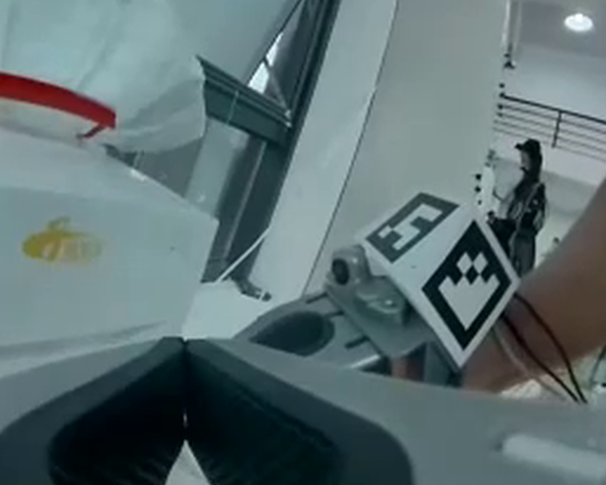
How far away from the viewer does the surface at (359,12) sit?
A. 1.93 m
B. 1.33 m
B

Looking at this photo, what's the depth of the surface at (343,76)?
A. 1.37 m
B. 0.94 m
A

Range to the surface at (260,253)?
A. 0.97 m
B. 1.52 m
B

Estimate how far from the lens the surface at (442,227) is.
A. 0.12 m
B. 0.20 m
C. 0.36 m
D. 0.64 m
B

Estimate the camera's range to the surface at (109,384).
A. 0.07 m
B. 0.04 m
A

